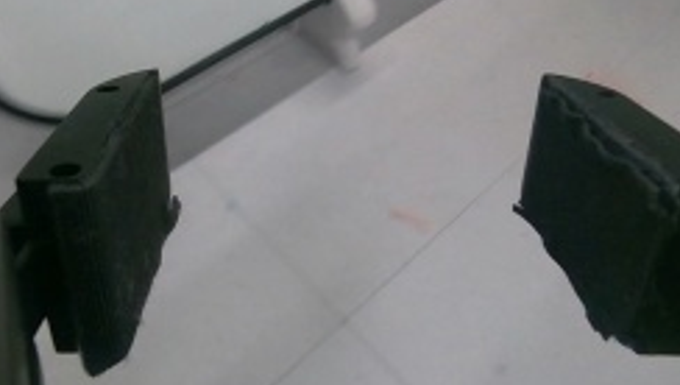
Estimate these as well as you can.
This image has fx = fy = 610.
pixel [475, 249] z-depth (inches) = 7.8
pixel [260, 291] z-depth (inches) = 7.0
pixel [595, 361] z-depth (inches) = 7.3
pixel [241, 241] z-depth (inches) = 7.3
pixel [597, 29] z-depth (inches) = 10.7
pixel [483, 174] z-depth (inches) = 8.5
